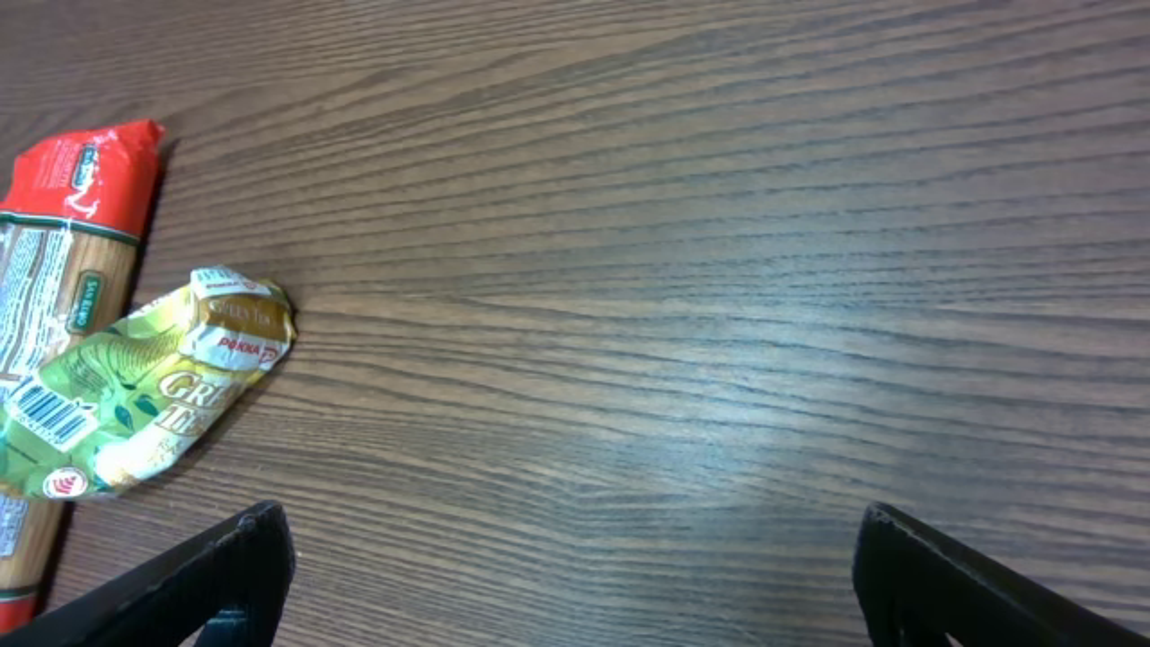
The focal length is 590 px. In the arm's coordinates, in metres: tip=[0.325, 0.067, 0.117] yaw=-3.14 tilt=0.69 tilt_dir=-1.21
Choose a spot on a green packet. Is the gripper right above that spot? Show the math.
Green packet: pixel (114, 407)
Spot straight below the gripper: (667, 487)
Offset right in the picture ~ -0.233 m
Offset up in the picture ~ 0.028 m
Picture right, in the arm's axes = (cos(yaw), sin(yaw)) = (cos(-3.14), sin(-3.14)) = (-1.000, -0.002)
Picture up, in the arm's axes = (-sin(yaw), cos(yaw)) = (0.002, -1.000)
Move = offset right * picture right + offset up * picture up = -0.233 * (-1.000, -0.002) + 0.028 * (0.002, -1.000) = (0.233, -0.028) m
New position = tip + move = (0.325, 0.067) + (0.233, -0.028) = (0.558, 0.039) m
Distance to move = sqrt(0.233**2 + (-0.028)**2) = 0.235 m
Lined up (within 0.02 m)? 0.235 >= 0.02, so no
